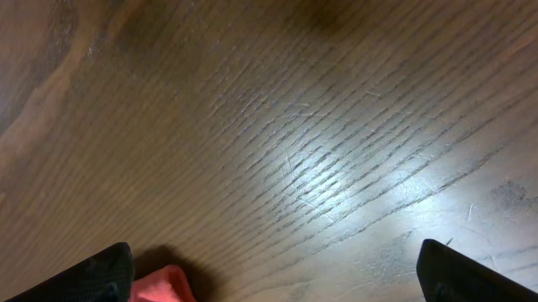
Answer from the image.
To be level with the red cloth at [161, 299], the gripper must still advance 70 millimetres.
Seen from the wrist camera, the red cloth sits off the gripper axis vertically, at 103 millimetres down.
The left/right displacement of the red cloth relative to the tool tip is 78 millimetres left.
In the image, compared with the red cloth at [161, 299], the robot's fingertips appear higher.
